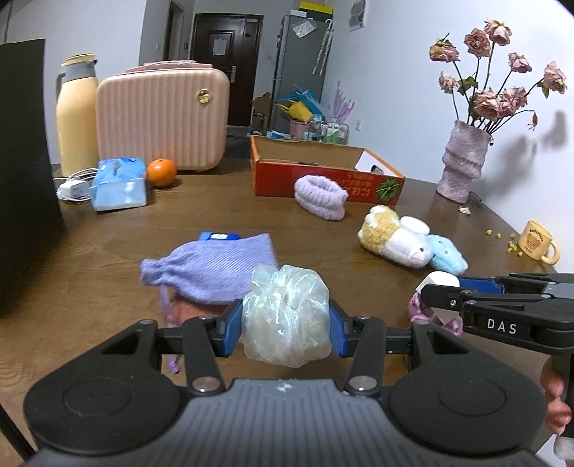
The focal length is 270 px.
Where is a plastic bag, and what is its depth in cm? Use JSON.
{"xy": [286, 320], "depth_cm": 12.7}
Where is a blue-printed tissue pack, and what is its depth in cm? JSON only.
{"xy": [118, 185], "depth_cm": 38.8}
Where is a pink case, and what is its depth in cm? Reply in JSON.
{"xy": [154, 111], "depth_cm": 46.6}
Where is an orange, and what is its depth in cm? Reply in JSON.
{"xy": [162, 171], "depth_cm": 47.8}
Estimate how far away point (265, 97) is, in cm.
394.6
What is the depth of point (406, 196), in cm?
64.4
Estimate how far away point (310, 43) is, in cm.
241.8
